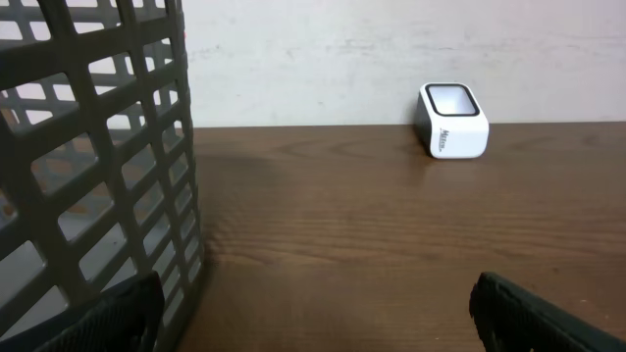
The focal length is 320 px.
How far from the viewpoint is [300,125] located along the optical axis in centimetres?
60.9

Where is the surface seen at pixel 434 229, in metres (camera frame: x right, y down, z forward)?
(0.135, 0.060, 0.352)

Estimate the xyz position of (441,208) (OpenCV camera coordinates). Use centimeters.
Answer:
(15.6, 3.9, 38.6)

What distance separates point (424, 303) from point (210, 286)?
0.189 meters

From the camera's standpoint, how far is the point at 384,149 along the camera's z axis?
0.519 metres

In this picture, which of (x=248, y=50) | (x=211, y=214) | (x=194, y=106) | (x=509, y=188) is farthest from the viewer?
(x=194, y=106)

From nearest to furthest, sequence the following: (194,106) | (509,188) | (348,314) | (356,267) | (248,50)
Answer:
(348,314) < (356,267) < (509,188) < (248,50) < (194,106)

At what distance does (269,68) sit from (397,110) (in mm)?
245

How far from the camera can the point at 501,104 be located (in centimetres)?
59.3

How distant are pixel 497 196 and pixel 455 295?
7.37 inches

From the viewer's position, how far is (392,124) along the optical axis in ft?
1.997

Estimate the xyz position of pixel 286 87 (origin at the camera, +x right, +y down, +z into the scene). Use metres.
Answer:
(-0.048, -0.157, 0.566)

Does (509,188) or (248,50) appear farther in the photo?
(248,50)

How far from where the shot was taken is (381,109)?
23.22 inches

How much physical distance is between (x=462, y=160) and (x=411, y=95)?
0.524 feet

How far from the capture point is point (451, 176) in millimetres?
451

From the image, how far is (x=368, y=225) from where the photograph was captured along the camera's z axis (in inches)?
14.11

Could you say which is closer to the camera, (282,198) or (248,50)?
(282,198)

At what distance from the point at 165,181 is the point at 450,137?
39.9 cm

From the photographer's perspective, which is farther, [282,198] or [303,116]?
[303,116]

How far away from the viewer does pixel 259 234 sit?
0.345 metres

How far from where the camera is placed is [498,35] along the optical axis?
526mm

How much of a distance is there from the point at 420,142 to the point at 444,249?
25.5cm
